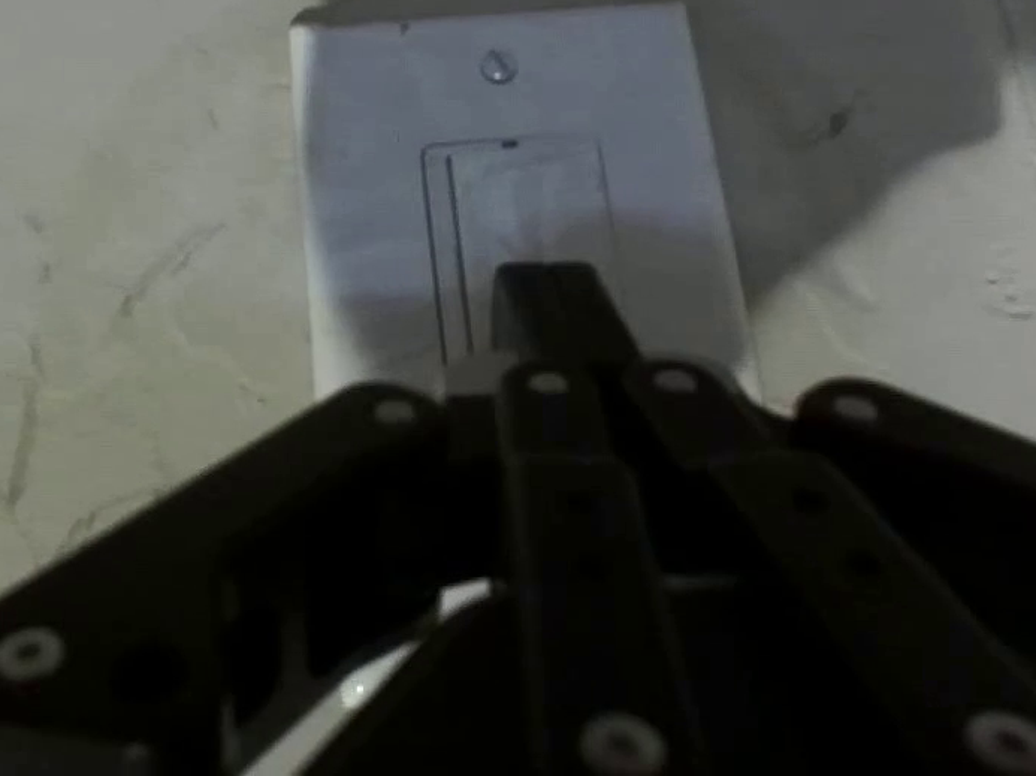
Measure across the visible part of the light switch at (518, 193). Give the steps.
Real span ≈ 7.9 cm
Edges: (306, 207), (720, 180)
Span in pixels = sqrt((720 - 306)^2 + (207 - 180)^2) = 415 px
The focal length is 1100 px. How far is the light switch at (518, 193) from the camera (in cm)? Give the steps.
Depth = focal length * real span / span in pixels = 1100 * 7.9 / 415 = 20.9 cm
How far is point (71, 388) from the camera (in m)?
0.196
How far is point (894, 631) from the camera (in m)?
0.080
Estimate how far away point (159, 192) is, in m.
0.207
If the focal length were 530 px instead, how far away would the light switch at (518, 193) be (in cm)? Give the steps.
Depth = focal length * real span / span in pixels = 530 * 7.9 / 415 = 10.1 cm
